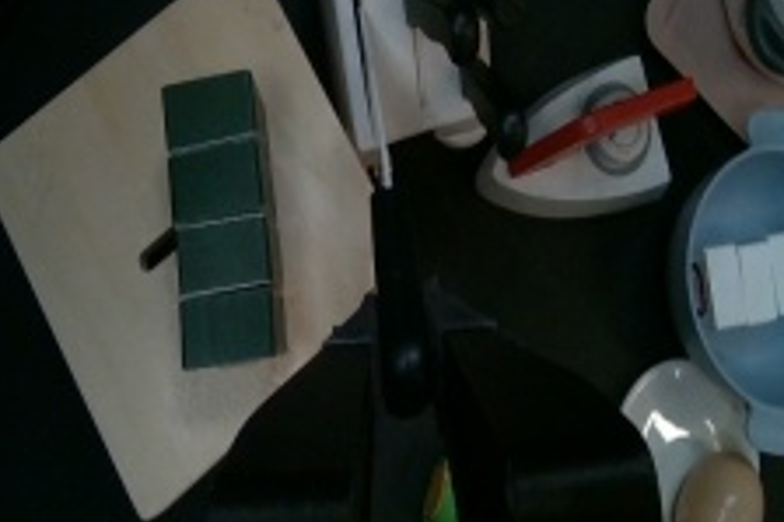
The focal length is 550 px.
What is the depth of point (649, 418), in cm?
35.2
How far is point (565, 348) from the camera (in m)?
0.358
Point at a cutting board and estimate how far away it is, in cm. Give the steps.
Pixel: (96, 166)
Opposite edges: (44, 310), (354, 155)
Apparent size = √((354 − 44)² + (310 − 155)²) = 347 px
Actual size ≈ 14.7 cm
Distance from the camera = focal length × actual size / apparent size = 550 × 14.7 / 347 = 23.3 cm
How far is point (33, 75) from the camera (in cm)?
35.8
